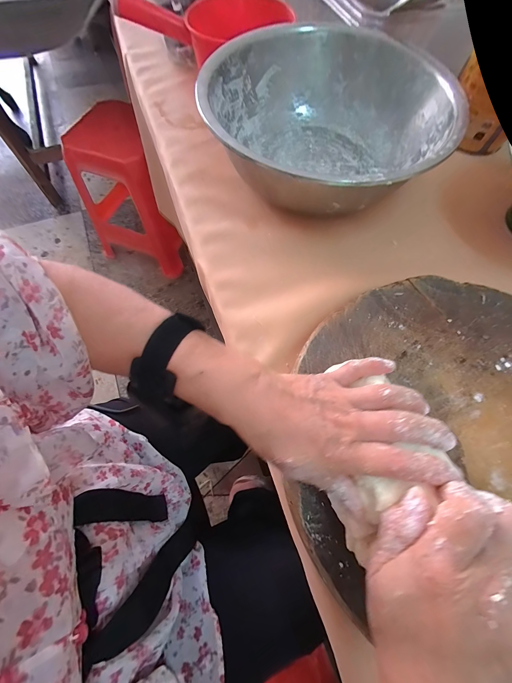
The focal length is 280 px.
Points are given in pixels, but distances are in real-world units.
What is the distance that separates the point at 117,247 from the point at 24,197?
685 millimetres

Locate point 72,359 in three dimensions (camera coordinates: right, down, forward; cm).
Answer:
(-12.9, 1.3, 19.3)

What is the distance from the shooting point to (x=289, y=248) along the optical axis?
0.39 m

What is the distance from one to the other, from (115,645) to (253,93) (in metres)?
0.70

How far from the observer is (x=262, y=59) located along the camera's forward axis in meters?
0.43

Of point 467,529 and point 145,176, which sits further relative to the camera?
point 145,176

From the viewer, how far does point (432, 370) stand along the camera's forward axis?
0.916ft

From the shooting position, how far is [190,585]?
0.34 m

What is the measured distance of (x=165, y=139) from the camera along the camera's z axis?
47.3 cm

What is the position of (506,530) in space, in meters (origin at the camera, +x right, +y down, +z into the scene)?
(0.132, 0.100, 0.146)

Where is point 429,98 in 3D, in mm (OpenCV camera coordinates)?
(248, -348, 394)

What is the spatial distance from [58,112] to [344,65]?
208.9cm

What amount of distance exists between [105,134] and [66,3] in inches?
11.10

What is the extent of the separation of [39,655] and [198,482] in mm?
816

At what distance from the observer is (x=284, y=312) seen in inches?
13.52

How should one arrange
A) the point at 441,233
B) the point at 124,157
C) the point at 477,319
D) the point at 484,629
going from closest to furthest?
the point at 484,629 < the point at 477,319 < the point at 441,233 < the point at 124,157

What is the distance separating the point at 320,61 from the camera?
44.6 cm

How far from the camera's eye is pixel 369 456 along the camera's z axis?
0.592 ft

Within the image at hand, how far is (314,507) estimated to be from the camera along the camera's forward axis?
9.06 inches

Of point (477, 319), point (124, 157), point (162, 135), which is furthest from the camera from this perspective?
point (124, 157)

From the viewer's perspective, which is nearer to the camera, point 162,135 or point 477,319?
point 477,319

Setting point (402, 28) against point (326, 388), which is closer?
point (326, 388)

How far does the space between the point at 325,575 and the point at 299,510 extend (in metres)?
0.05
